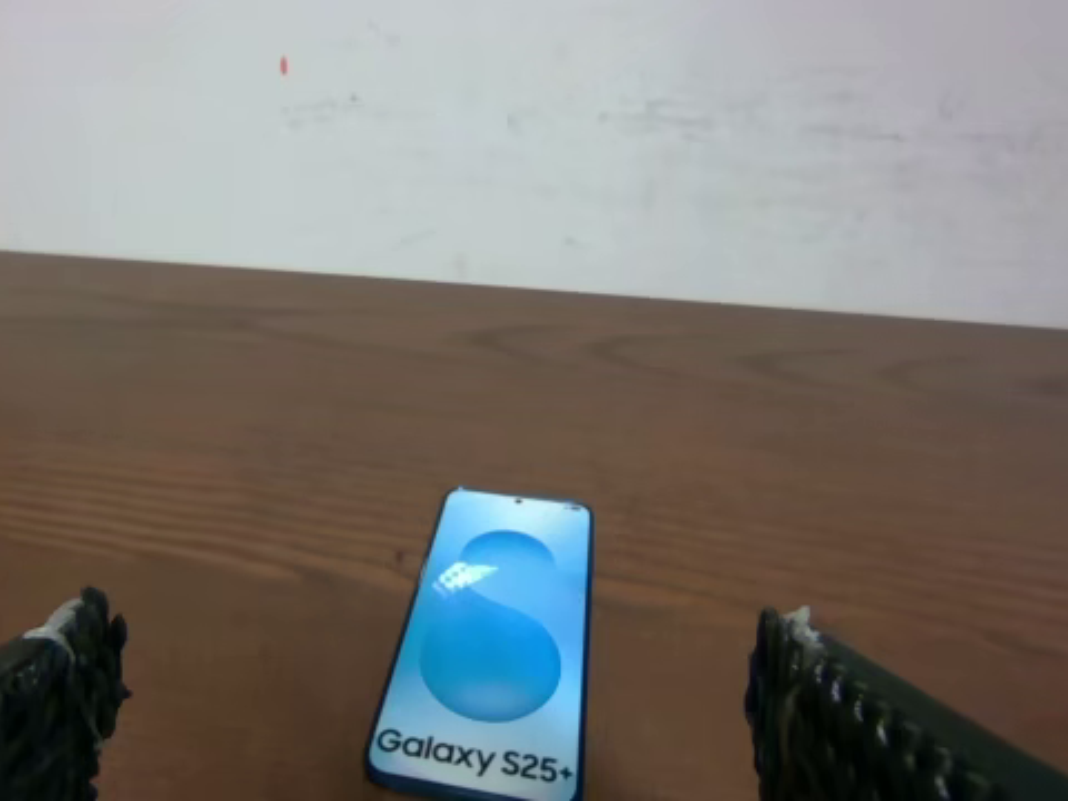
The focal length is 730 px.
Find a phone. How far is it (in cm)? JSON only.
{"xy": [477, 724], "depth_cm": 26.1}
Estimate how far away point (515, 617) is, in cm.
30.3
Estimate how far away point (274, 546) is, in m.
0.35
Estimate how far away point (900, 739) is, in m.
0.07
